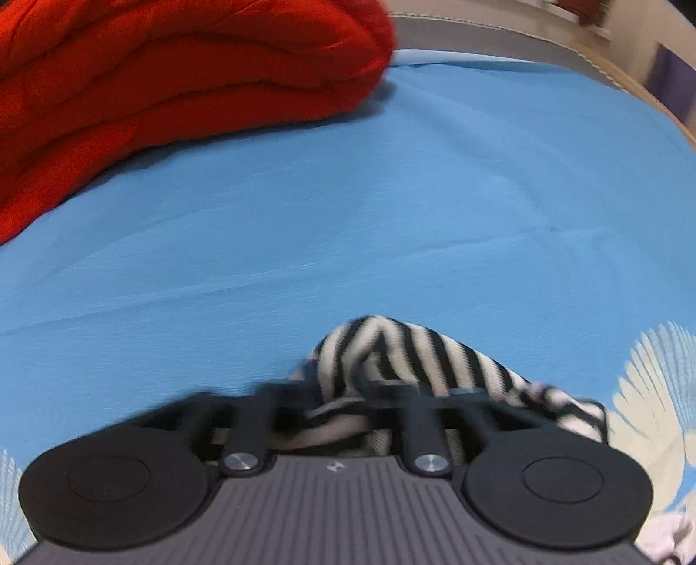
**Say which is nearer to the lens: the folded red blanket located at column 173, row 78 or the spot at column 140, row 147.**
The folded red blanket located at column 173, row 78

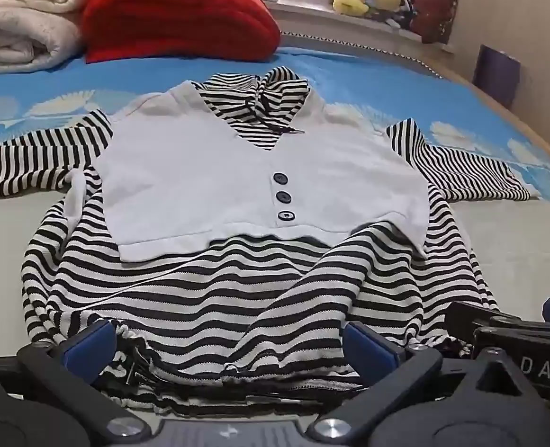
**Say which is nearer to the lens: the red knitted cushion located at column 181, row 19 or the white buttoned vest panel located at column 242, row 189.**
The white buttoned vest panel

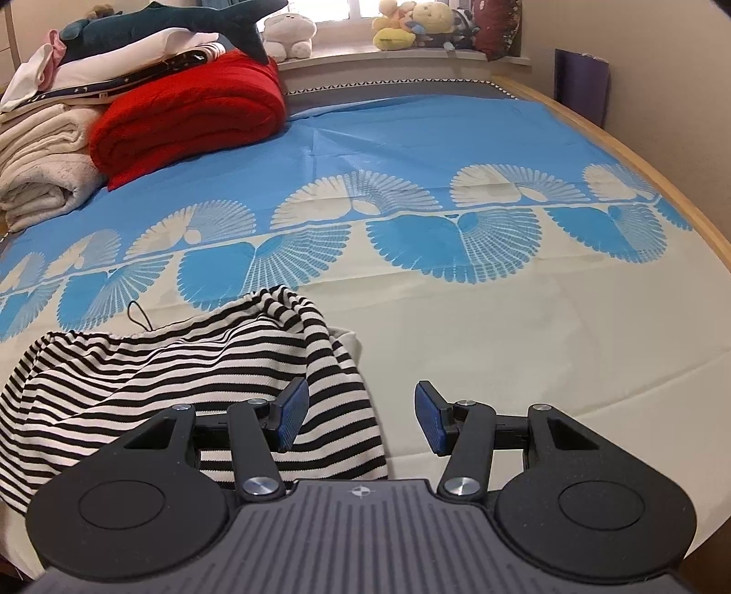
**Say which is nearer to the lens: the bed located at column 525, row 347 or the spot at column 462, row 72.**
The bed located at column 525, row 347

